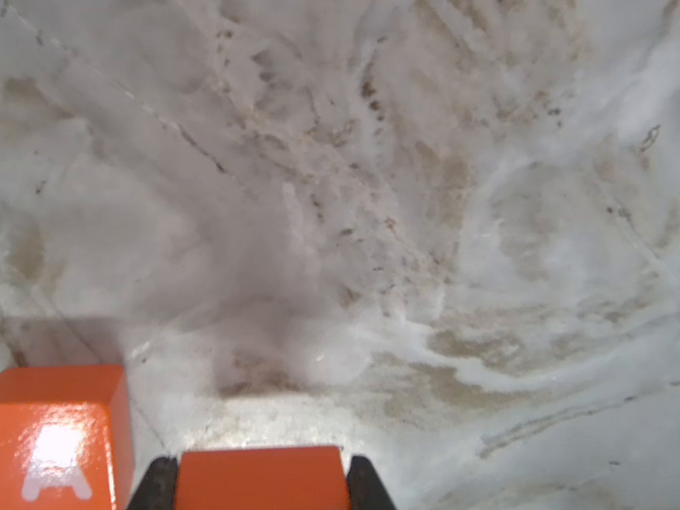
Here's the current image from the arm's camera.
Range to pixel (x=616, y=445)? 14.6 cm.
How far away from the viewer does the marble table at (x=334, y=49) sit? 10.5 cm.
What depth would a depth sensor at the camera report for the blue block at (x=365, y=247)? I don't see the blue block anywhere in the frame.
